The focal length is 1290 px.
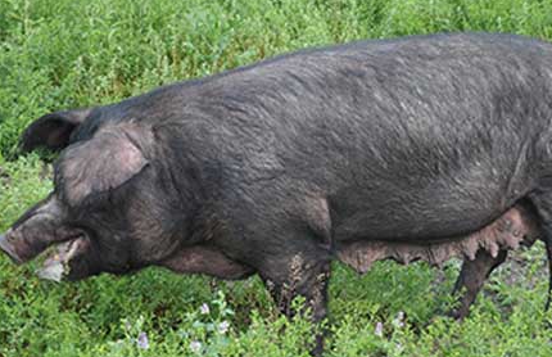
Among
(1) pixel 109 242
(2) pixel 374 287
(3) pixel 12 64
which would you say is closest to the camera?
(1) pixel 109 242

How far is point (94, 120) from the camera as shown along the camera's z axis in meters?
4.72

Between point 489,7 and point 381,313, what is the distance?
3.31 m

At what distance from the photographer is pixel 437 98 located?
4.83 meters

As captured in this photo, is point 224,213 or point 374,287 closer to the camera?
point 224,213

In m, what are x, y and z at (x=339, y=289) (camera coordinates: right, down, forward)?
(0.26, 0.46, 5.35)

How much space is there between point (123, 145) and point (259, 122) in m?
0.50

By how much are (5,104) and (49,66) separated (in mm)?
434

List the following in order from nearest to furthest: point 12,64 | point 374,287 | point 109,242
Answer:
point 109,242, point 374,287, point 12,64

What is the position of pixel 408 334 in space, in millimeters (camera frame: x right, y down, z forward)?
(482, 565, 4675)

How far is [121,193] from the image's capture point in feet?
14.7

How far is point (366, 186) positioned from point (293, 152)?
1.07 feet

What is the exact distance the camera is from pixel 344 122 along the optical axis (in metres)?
4.73

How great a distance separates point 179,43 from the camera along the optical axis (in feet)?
24.4

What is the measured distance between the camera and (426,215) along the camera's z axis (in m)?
4.84

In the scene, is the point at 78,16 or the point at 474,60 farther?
the point at 78,16

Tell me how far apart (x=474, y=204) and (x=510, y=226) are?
31 cm

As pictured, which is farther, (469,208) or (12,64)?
(12,64)

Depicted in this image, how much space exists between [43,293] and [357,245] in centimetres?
120

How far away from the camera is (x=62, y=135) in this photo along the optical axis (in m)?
4.88

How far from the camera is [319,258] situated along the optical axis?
4.66 m

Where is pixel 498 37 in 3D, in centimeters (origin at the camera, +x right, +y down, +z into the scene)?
(88, -56, 508)

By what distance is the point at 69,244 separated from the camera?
457 centimetres
